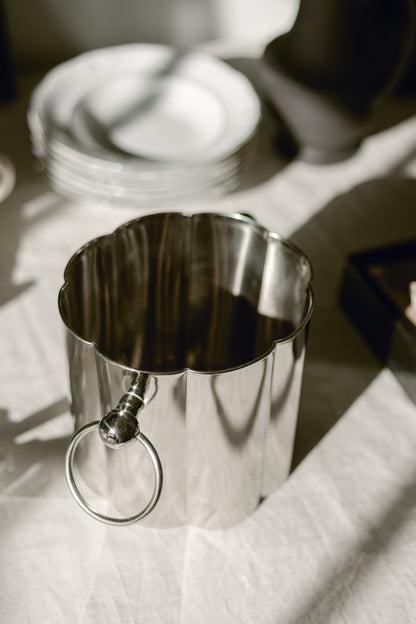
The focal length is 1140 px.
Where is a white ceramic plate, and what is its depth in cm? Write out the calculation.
Pixel: (135, 76)
Edges: (31, 100), (259, 112)
Span in pixels = √((259 - 31)² + (112 - 100)²) = 228 px
Real span ≈ 23.2 cm
Depth = focal length × real span / span in pixels = 1140 × 23.2 / 228 = 116.0 cm
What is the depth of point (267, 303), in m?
0.864
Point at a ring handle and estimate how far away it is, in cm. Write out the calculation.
Pixel: (82, 499)
Edges: (67, 449), (155, 504)
Span in pixels = √((155 - 67)² + (504 - 449)²) = 104 px
Real span ≈ 6.5 cm
Depth = focal length × real span / span in pixels = 1140 × 6.5 / 104 = 71.2 cm
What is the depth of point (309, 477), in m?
0.854
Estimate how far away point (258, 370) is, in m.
0.738
